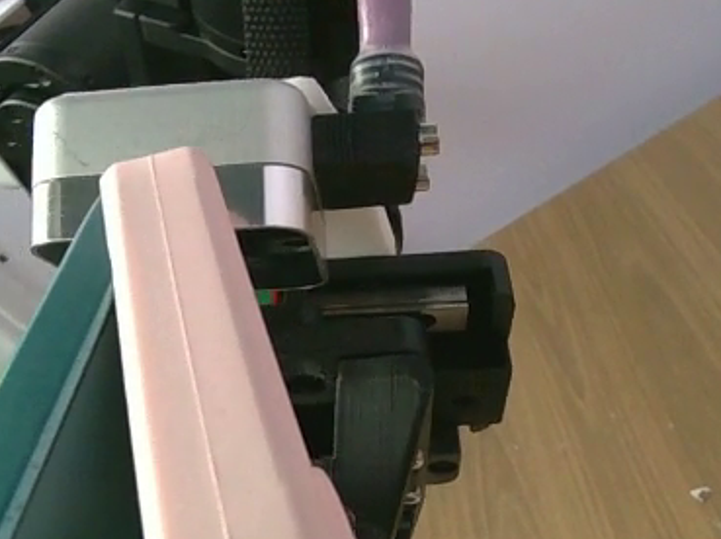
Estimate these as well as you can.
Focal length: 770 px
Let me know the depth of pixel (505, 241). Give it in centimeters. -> 70.4 centimetres.
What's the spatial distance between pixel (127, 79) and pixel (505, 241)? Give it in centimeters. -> 51.1 centimetres.
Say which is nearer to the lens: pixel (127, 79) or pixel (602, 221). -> Pixel (127, 79).
